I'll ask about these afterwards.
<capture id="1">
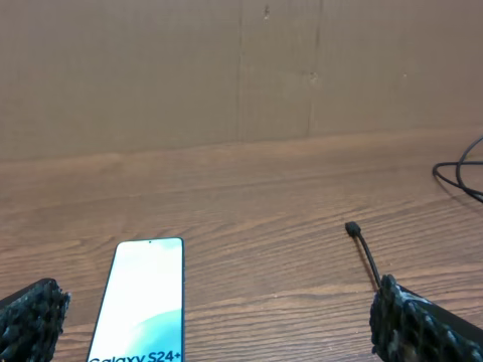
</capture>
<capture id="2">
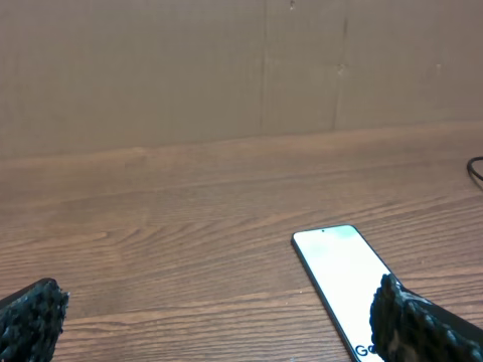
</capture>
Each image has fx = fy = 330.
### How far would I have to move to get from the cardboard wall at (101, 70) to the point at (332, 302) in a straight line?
495 mm

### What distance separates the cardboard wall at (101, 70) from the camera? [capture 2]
534 mm

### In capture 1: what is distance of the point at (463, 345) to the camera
66 mm

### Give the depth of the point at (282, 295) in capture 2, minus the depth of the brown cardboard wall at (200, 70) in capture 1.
-262 mm

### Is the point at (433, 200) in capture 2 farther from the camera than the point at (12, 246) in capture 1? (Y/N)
Y

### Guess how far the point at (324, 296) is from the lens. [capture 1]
316 mm

